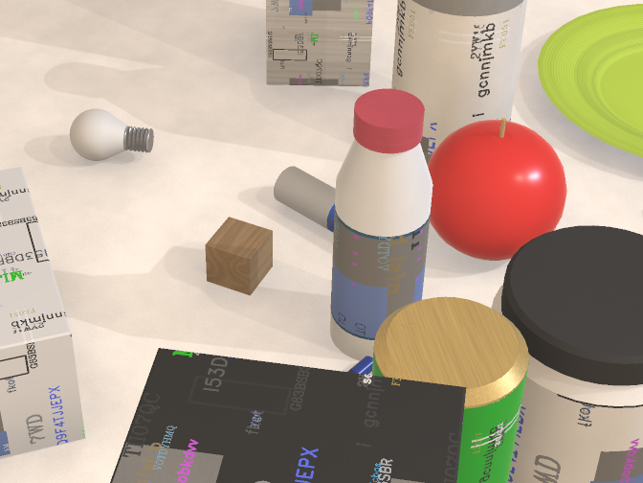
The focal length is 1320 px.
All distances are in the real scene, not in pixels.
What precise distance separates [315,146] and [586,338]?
1.061 feet

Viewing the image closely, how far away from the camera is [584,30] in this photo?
0.845 meters

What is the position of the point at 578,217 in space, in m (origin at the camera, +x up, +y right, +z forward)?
(0.013, 0.140, 0.718)

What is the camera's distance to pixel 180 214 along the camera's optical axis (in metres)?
0.711

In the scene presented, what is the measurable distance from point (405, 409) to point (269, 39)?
45.5 centimetres

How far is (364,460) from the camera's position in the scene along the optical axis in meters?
0.355

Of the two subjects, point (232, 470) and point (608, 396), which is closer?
point (232, 470)

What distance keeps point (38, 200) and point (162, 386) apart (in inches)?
14.38

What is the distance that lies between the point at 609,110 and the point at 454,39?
14.9 cm

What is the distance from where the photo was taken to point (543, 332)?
47.0 centimetres

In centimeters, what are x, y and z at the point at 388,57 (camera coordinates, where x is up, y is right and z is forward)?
(11.7, 4.2, 83.8)

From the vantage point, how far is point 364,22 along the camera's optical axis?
78.2 cm

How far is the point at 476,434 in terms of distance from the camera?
1.445 ft

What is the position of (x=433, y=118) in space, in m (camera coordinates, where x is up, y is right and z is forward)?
(0.067, 0.061, 0.718)

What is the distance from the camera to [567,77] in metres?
0.804

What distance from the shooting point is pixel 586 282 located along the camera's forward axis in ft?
1.610

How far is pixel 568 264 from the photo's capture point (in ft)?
1.635

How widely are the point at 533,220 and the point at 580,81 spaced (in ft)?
0.608

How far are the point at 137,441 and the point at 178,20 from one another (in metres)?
0.548
